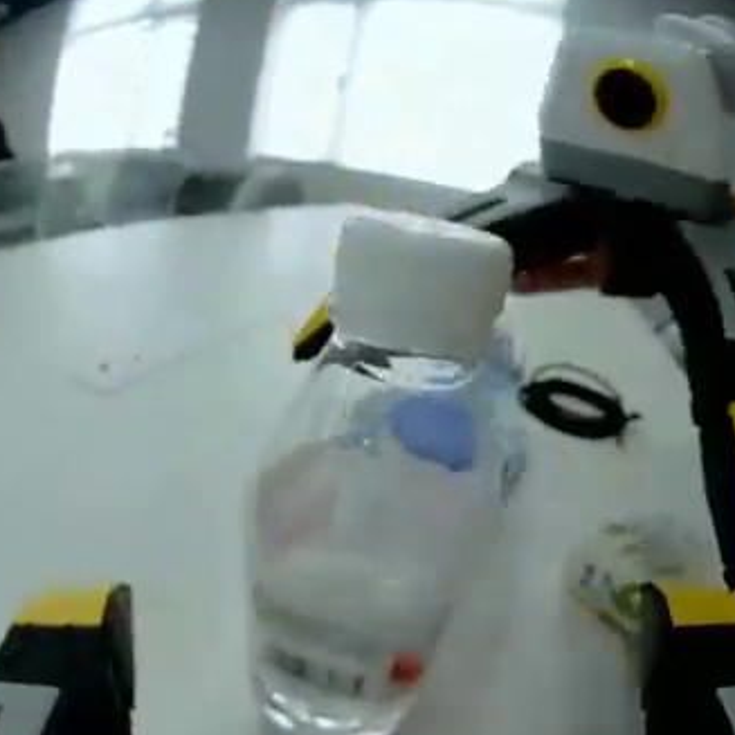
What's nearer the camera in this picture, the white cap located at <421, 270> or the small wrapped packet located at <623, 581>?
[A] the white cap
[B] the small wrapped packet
A
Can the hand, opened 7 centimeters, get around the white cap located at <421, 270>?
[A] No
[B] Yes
B
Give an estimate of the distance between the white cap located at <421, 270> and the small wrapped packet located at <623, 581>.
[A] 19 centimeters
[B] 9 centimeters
A
